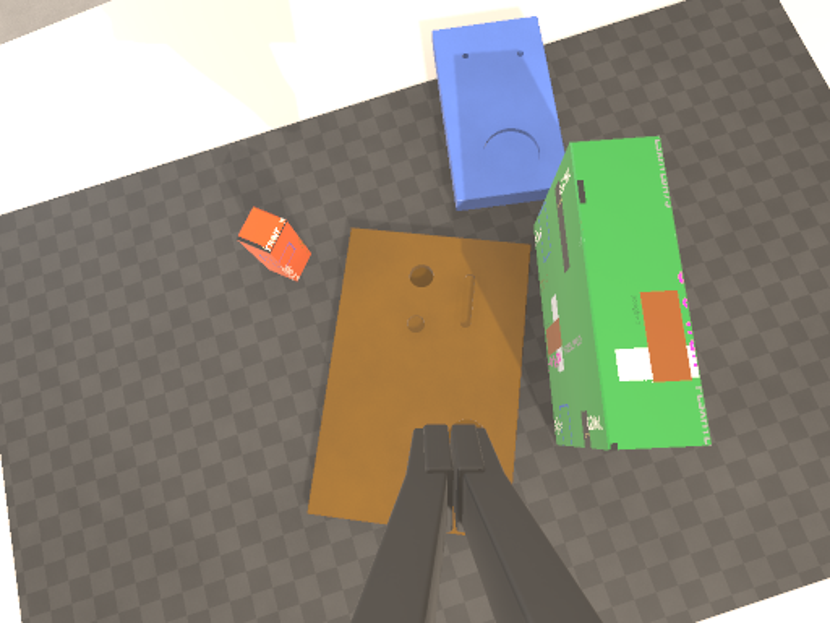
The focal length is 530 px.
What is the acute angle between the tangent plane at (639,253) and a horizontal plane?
~0°
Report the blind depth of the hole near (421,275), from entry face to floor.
~0.7 cm
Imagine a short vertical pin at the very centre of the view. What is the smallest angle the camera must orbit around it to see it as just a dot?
~13°
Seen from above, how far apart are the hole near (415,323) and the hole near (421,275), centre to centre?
~3.1 cm
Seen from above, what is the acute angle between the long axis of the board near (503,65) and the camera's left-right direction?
~83°
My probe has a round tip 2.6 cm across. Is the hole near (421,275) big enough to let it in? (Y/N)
N
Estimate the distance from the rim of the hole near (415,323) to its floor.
~0.3 cm
